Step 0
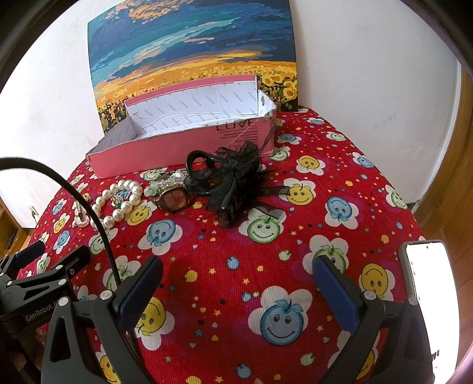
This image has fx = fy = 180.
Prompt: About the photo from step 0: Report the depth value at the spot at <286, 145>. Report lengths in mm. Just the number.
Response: 233

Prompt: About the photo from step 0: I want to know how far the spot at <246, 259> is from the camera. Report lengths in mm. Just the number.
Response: 124

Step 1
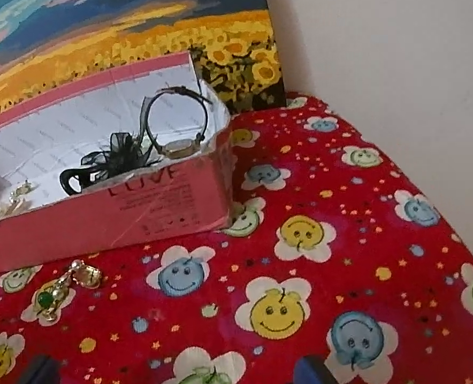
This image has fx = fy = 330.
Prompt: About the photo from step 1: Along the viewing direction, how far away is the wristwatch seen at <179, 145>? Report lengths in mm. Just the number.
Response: 291

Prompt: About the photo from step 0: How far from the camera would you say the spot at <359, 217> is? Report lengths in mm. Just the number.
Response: 138

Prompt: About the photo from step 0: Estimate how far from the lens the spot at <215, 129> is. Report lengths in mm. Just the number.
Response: 184

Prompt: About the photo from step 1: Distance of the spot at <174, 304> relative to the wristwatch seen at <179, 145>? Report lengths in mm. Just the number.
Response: 165

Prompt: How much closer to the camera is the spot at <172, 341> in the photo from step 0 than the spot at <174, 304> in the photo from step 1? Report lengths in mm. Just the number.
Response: 78

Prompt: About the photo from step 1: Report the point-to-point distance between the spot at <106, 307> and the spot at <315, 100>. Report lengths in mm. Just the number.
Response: 336

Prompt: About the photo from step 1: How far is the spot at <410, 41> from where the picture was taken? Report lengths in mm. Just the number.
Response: 403

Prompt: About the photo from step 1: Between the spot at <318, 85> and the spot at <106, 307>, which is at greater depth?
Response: spot at <318, 85>

